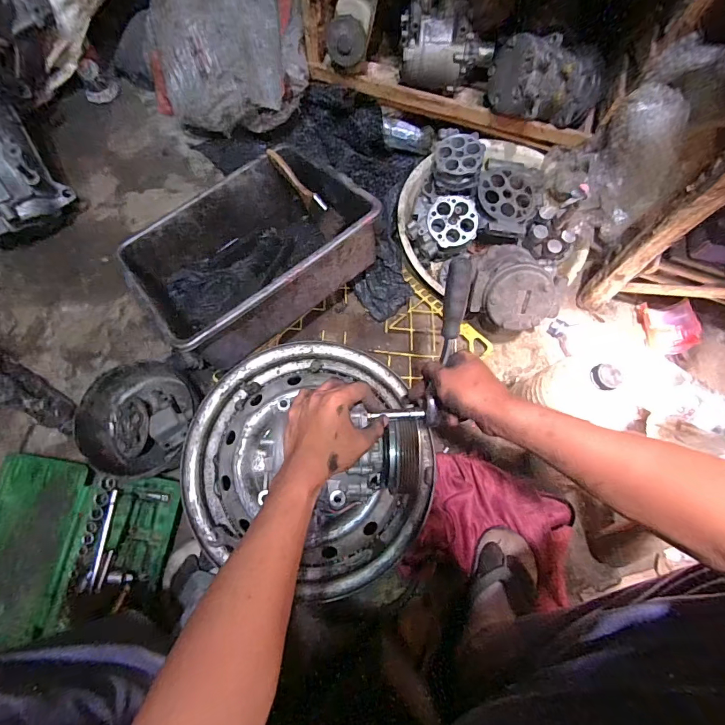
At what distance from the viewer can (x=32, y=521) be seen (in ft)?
2.21

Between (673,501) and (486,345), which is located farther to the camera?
(486,345)

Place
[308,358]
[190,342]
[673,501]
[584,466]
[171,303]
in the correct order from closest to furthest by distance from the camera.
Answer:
1. [673,501]
2. [584,466]
3. [190,342]
4. [308,358]
5. [171,303]

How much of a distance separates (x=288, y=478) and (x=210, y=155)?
783 mm

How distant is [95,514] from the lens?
26.11 inches

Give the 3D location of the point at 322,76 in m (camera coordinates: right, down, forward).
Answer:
(-0.077, -0.551, 0.788)

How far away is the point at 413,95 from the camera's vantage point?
79.1 cm

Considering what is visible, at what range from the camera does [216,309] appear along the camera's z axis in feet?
2.52

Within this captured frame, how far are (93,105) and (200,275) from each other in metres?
0.52

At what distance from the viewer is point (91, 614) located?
615 mm

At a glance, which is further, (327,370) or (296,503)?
(327,370)

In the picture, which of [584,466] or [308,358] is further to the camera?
[308,358]

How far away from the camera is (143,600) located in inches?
24.91

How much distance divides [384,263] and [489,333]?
246 millimetres

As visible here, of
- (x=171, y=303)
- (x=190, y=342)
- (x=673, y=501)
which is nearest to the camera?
(x=673, y=501)

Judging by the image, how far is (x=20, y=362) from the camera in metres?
0.75

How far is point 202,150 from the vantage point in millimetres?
882

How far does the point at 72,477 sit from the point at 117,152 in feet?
2.25

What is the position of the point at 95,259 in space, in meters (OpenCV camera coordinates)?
(-0.548, -0.211, 0.839)

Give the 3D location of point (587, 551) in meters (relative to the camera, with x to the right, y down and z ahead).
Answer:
(0.377, 0.317, 0.687)

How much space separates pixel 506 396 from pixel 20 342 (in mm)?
864

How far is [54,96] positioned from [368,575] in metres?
1.16

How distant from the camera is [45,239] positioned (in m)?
0.82
